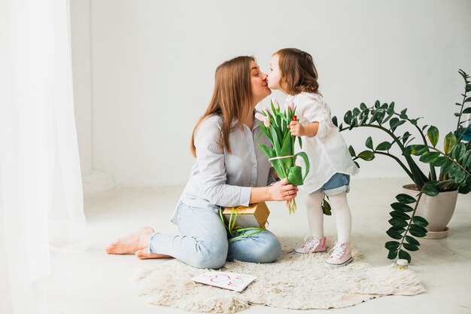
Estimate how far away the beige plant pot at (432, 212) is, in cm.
271.9
